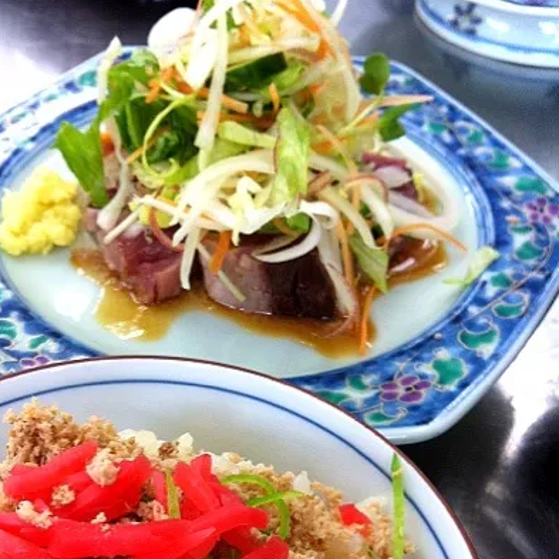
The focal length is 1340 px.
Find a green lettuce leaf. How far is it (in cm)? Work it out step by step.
Location: (290, 157)
Edge pixels: (288, 202), (293, 113)
Size in pixels = sqrt((293 - 288)**2 + (202 - 113)**2) = 89 px
Real size ~ 2.9 cm
Distance from the camera = focal length * real size / size in pixels = 1340 * 2.9 / 89 = 43.7 cm
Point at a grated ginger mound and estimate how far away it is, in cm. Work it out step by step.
Location: (39, 215)
Edge pixels: (3, 249), (74, 182)
Size in pixels = sqrt((74 - 3)**2 + (249 - 182)**2) = 98 px
Real size ~ 3.3 cm
Distance from the camera = focal length * real size / size in pixels = 1340 * 3.3 / 98 = 45.1 cm
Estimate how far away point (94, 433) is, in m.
0.305
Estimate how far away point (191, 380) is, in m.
0.323
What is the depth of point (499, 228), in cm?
45.9
